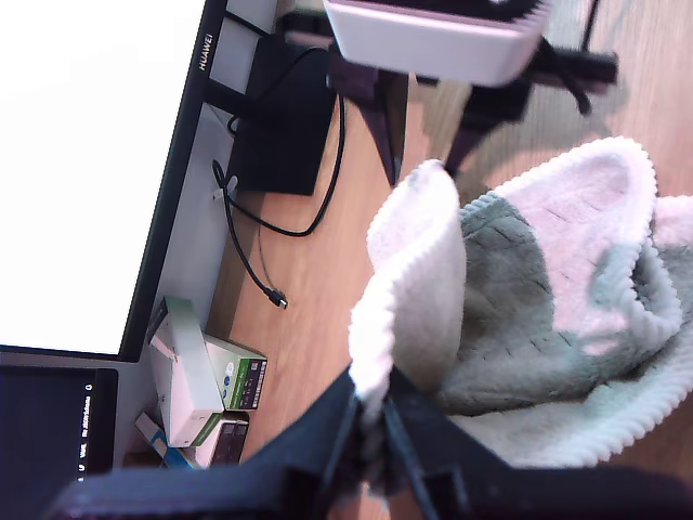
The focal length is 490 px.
(1) Can you tell if the spot at pixel (5, 109) is more than 20 inches away from the camera? Reply YES or NO.
Solution: NO
(2) Give the depth of the tea towel @ (519, 281) relative to the camera.
Solution: 10 inches
(3) Work out how far the spot at pixel (5, 221) is from the camera's viewpoint.
Solution: 14 inches
(4) Please tell me the depth of the spot at pixel (155, 316) as seen from the camera.
Solution: 20 inches
(5) Tell me how far it is between the spot at pixel (615, 138) and the spot at pixel (155, 316).
Solution: 18 inches
